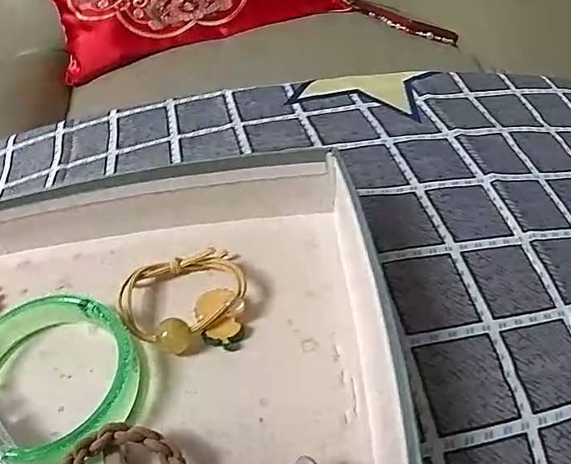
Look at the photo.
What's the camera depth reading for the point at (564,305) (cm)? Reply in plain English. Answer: Around 19.6 centimetres.
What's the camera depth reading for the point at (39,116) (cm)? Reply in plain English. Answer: Around 56.7 centimetres.
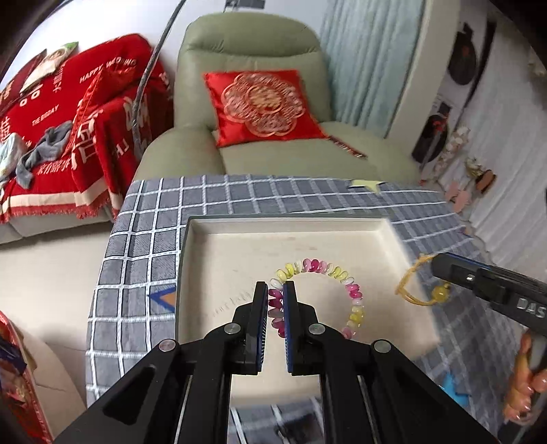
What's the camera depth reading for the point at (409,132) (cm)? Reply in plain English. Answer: Around 89.1 centimetres.
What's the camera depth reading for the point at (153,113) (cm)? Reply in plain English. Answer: Around 82.3 centimetres.
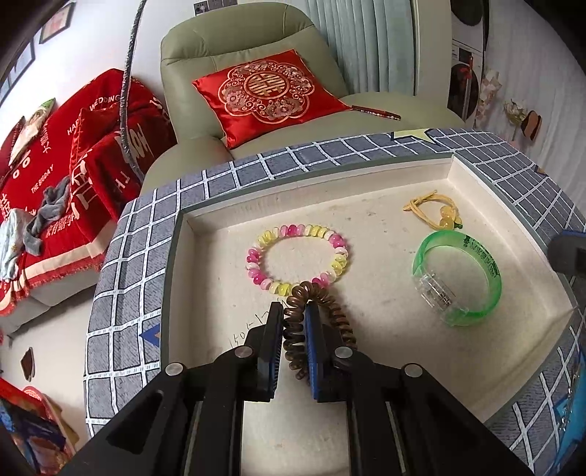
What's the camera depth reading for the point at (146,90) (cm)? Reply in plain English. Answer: Around 81.1 centimetres.
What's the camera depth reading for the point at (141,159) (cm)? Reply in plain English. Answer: Around 68.7 centimetres.
